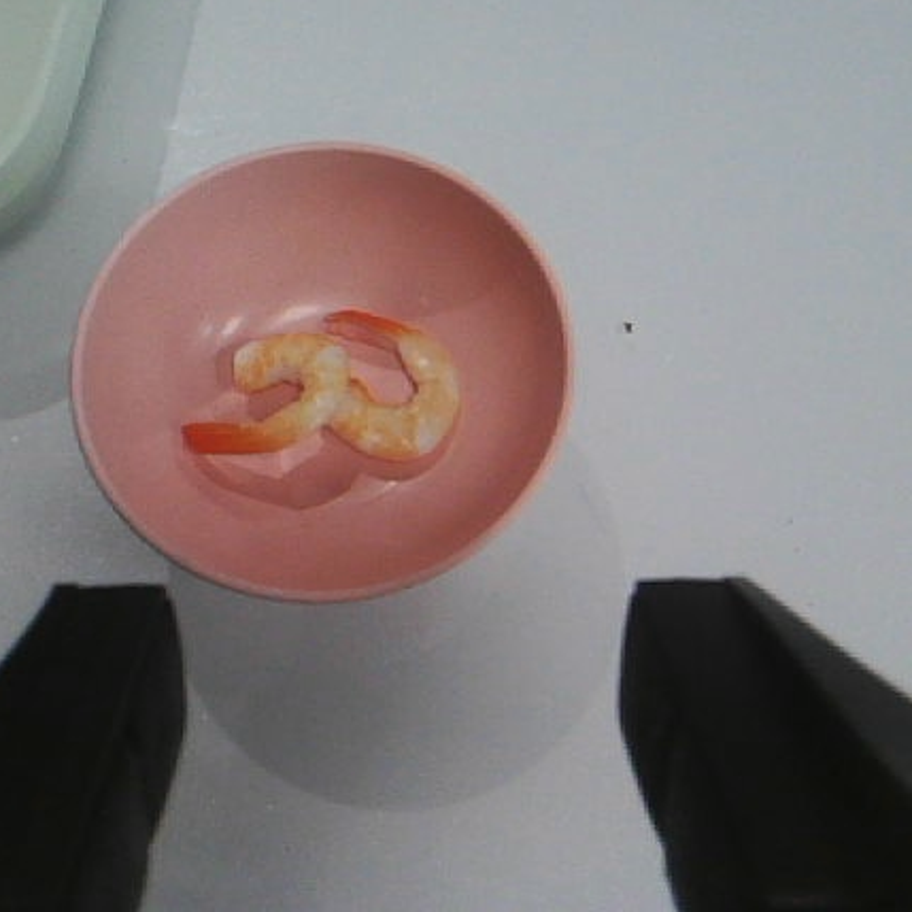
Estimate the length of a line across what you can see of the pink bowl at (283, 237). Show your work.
Actual span ≈ 13.2 cm
Opposite edges: (73, 373), (568, 373)
Span in the image = 568 - 73 = 495 px
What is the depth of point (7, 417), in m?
0.339
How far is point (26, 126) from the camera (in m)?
0.313
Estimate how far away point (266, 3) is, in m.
0.407
